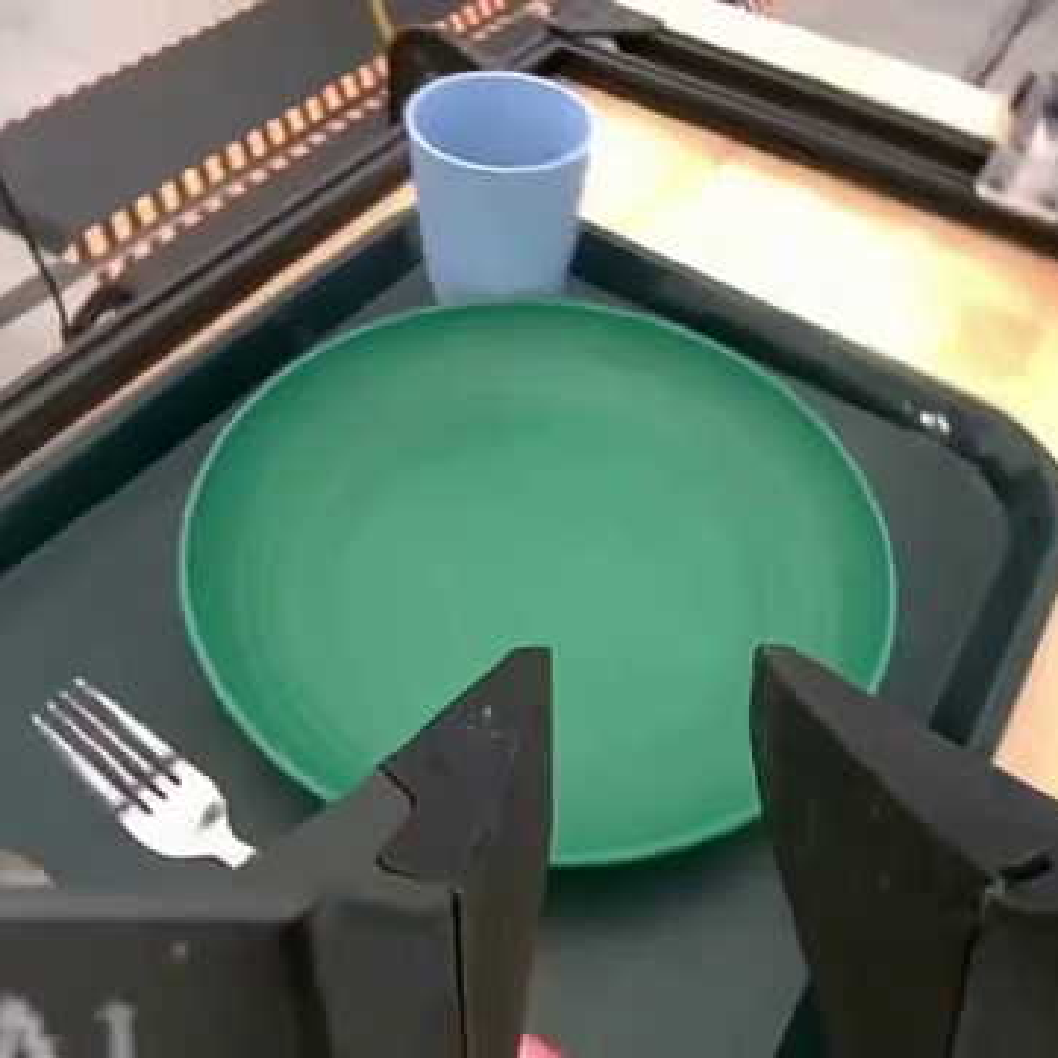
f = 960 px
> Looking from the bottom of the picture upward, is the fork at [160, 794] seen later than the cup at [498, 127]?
no
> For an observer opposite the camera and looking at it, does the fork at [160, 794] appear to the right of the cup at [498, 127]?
yes
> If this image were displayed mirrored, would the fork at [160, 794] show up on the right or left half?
right
